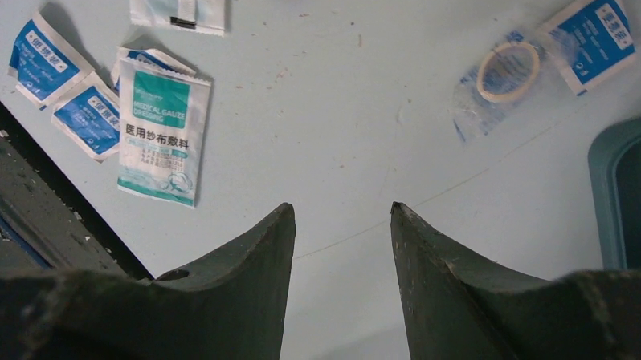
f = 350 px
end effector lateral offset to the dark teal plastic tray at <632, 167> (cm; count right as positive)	+19.4
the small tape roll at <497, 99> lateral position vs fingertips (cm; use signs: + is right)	+9.1
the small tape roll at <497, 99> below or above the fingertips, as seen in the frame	above
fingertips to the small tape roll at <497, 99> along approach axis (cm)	7.8
